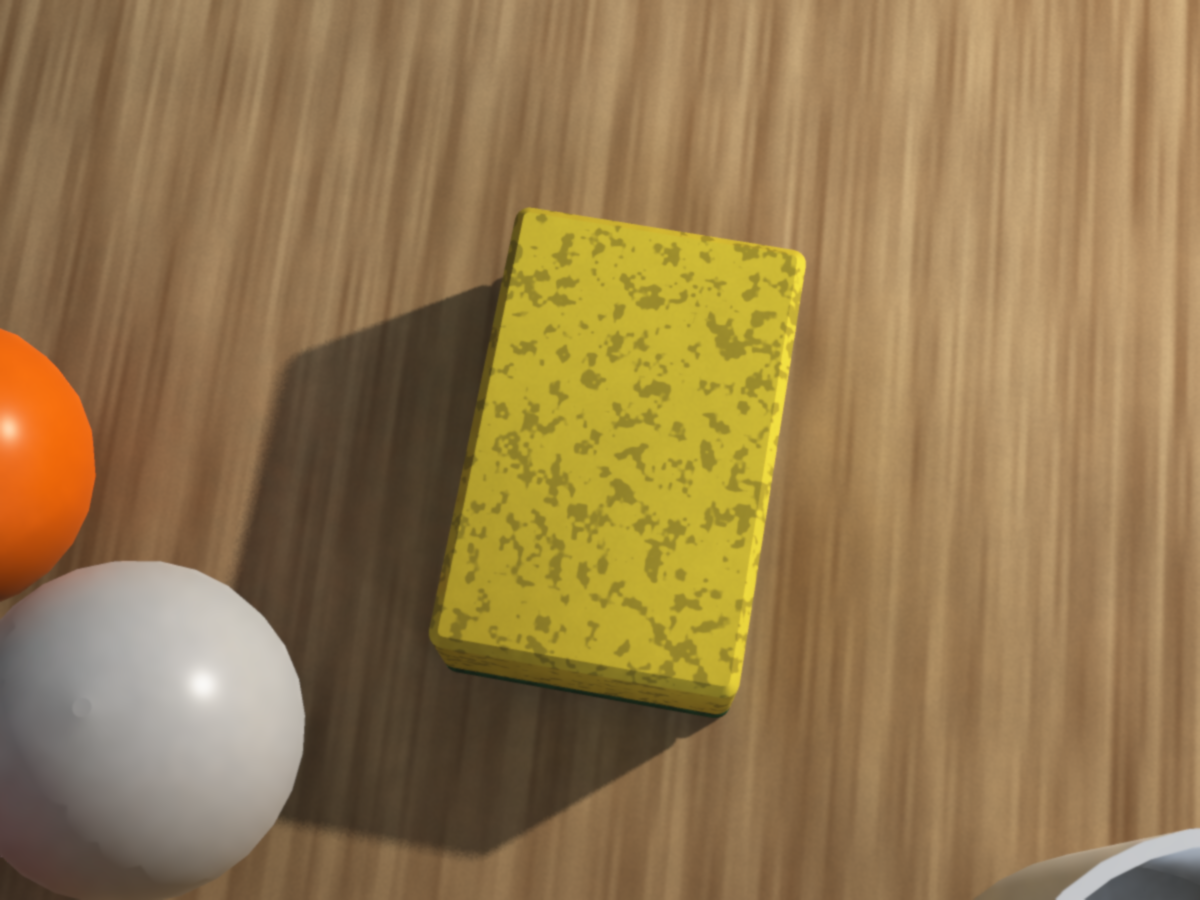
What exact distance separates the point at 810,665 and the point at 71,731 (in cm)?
15.6

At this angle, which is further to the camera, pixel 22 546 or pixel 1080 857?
pixel 22 546

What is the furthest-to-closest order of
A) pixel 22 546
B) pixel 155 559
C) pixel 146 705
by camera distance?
pixel 155 559, pixel 22 546, pixel 146 705

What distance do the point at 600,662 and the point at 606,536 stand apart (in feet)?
0.08

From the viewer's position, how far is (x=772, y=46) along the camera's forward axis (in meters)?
0.42

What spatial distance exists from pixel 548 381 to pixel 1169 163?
0.16m

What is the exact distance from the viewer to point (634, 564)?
0.35 meters

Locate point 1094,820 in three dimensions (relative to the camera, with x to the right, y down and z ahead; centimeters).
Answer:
(10.5, 7.8, 36.8)

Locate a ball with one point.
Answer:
[141, 731]

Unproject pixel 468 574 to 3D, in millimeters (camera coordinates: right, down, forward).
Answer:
(-26, 25, 349)

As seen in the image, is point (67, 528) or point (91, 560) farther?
point (91, 560)

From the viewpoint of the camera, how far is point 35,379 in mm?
352

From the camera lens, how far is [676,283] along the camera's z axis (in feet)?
1.20

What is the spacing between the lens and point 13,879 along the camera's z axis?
36.8 centimetres

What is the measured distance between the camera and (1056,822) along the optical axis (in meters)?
0.37

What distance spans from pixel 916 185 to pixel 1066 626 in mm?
108

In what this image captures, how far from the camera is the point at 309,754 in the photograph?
0.37 meters

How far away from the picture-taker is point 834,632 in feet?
1.25
